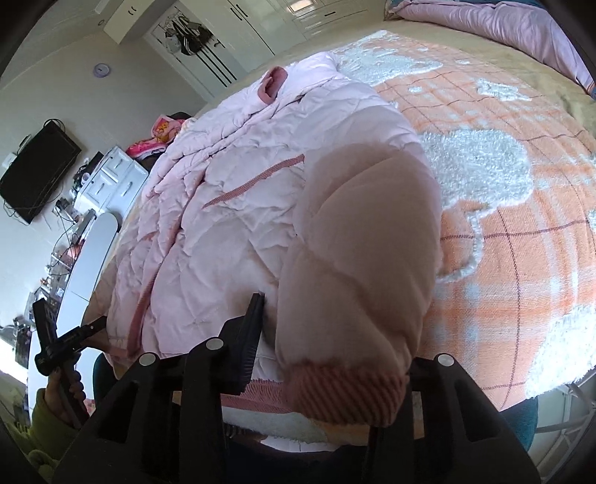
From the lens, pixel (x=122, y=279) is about 27.6 cm away.
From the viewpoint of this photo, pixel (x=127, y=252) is 34.9 cm away.
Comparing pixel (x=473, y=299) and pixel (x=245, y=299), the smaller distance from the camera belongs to pixel (x=473, y=299).
